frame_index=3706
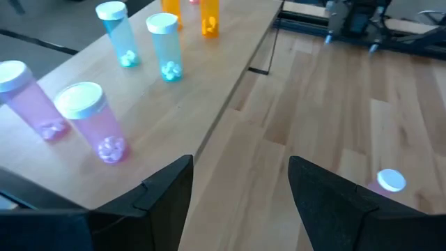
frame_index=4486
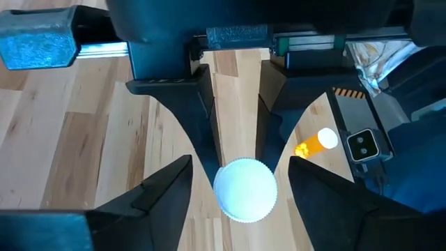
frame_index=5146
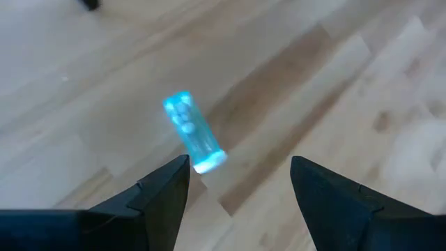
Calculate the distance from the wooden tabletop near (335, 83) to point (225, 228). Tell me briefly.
Estimated: 0.206 m.
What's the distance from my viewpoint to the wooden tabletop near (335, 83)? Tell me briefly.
It's roughly 0.269 m from the lens.
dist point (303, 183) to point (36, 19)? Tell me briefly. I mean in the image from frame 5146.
Approximately 0.213 m.
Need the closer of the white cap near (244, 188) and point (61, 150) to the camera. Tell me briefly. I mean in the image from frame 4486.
The white cap near (244, 188) is closer to the camera.
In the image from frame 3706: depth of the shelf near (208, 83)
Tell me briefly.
0.237 m or so.
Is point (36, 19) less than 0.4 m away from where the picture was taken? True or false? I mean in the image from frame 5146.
True
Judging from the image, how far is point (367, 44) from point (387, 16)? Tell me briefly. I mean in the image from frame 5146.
Roughly 0.072 m in a straight line.
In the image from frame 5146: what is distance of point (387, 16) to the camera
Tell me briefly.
Roughly 0.328 m from the viewpoint.
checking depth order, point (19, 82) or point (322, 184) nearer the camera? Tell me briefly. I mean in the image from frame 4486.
Point (322, 184) is closer to the camera.
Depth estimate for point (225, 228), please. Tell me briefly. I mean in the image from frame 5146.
Estimated at 0.199 m.
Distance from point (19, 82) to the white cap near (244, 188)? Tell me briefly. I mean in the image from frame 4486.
I get 0.290 m.
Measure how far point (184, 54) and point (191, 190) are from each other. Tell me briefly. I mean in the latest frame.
I'd say 0.121 m.
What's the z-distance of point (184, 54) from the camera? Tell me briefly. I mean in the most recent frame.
Point (184, 54) sits about 0.204 m away.
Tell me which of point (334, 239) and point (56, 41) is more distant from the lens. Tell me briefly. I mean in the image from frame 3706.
Point (56, 41) is further.
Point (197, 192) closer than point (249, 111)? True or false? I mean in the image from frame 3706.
True
